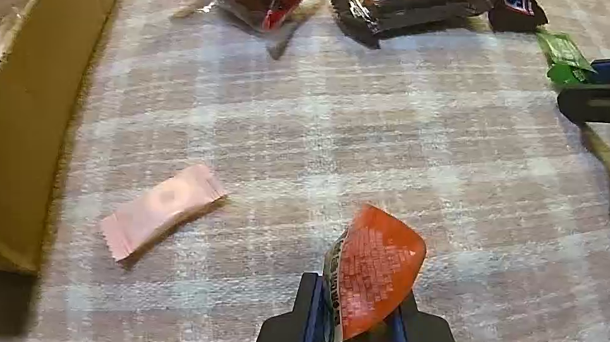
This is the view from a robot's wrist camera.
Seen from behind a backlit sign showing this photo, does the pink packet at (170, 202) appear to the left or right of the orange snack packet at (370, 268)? right
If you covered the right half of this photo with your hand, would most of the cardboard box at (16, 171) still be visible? yes
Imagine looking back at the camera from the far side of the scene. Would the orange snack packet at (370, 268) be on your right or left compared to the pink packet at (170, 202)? left
